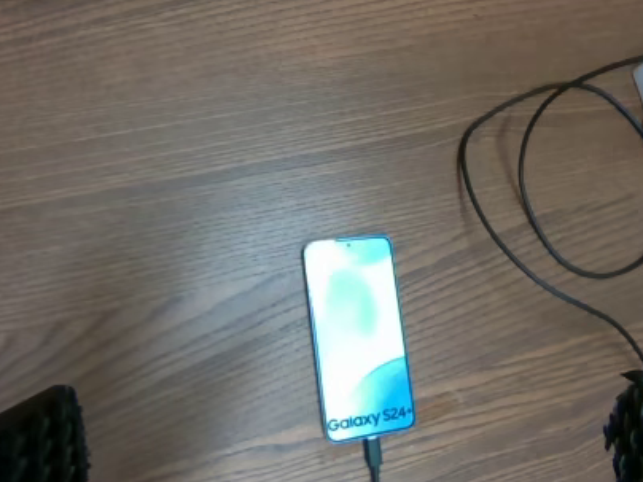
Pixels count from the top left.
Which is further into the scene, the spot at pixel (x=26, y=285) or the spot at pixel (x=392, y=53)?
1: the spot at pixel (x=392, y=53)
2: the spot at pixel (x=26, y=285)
1
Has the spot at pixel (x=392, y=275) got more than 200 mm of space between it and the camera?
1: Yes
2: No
1
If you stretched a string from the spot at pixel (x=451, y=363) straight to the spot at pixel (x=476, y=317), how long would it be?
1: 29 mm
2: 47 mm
2
